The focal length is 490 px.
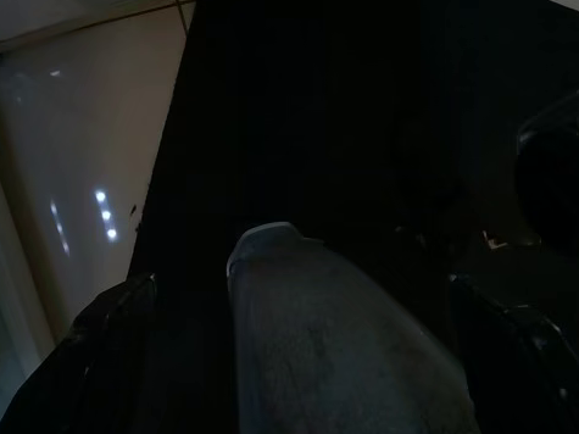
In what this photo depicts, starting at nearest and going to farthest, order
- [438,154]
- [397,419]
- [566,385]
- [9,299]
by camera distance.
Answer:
[566,385]
[397,419]
[9,299]
[438,154]

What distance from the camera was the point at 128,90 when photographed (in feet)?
1.90

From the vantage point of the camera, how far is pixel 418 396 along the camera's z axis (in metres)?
0.12

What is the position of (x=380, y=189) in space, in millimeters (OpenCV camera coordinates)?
(118, -35, 637)

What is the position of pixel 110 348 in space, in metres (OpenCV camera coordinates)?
(-0.030, 0.022, 0.079)

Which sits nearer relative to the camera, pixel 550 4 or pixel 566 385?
pixel 566 385

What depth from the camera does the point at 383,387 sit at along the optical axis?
0.12m

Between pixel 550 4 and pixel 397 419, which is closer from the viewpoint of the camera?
pixel 397 419

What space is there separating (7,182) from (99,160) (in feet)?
0.36

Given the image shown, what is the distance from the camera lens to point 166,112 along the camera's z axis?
591 mm

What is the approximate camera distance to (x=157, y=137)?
0.59 meters

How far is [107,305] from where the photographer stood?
0.09m

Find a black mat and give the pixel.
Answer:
(363, 98)

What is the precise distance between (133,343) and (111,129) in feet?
1.77

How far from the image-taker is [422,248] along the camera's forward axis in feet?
2.13

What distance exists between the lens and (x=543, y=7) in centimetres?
65.9

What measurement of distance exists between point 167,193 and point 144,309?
20.42 inches

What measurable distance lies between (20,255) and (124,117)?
7.99 inches
